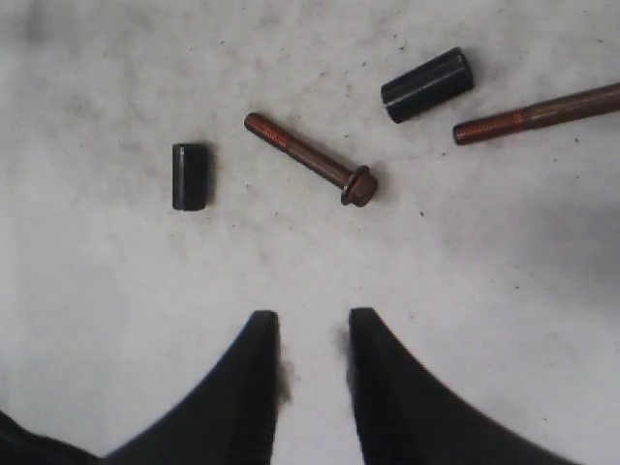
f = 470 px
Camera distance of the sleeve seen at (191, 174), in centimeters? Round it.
Roughly 25 centimeters.
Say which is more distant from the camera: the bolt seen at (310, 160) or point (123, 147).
Point (123, 147) is further.
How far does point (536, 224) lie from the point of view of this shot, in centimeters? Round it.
Somewhere near 20 centimeters.
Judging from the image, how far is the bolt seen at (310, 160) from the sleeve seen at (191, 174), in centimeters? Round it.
Looks like 7 centimeters.
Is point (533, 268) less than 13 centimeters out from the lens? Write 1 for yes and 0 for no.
0
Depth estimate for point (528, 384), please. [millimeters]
It's 214 millimeters away.
